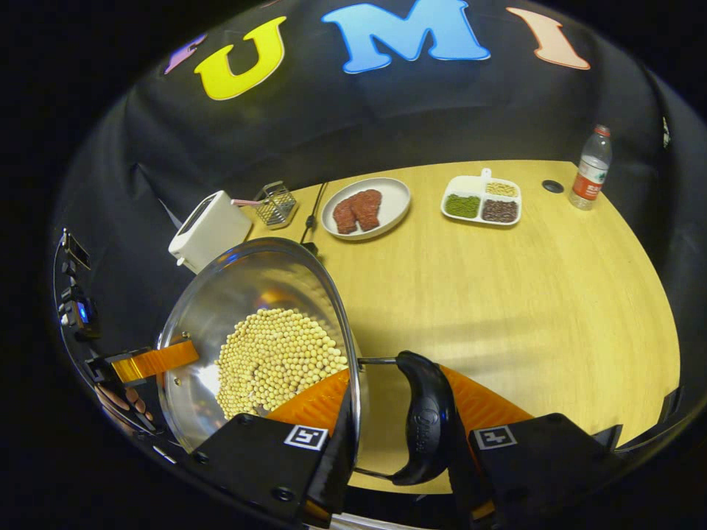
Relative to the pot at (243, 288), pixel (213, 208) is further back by 28.5 cm.
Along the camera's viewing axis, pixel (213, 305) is 25.0 cm out.
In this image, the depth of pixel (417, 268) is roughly 38.2 cm.
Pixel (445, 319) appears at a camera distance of 30.7 cm.
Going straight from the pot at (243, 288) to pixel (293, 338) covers 9.0 cm.
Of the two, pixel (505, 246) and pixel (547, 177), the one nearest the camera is pixel (505, 246).
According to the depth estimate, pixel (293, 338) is 21.5 cm from the camera.
